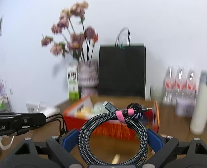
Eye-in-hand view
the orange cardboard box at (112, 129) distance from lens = 0.371 metres
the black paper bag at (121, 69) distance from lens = 0.656 metres
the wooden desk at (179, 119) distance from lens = 0.474 metres
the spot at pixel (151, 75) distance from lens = 0.710 metres
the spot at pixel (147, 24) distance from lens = 0.657 metres
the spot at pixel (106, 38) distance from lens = 0.766 metres
